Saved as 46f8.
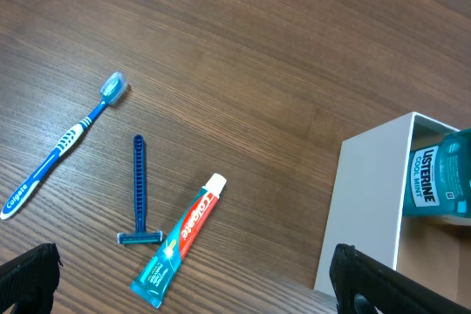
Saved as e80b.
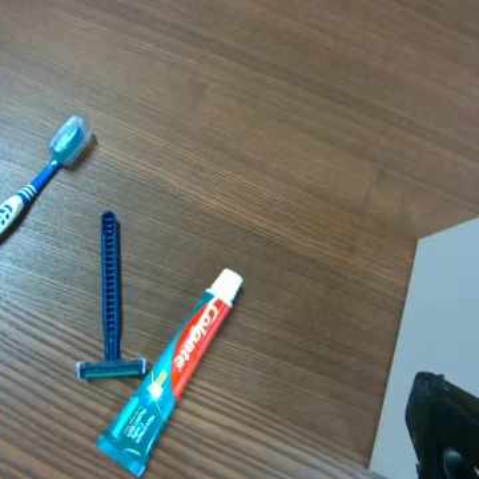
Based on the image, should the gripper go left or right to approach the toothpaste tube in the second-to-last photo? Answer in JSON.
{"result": "left"}
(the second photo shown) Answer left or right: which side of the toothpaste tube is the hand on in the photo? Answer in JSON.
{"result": "right"}
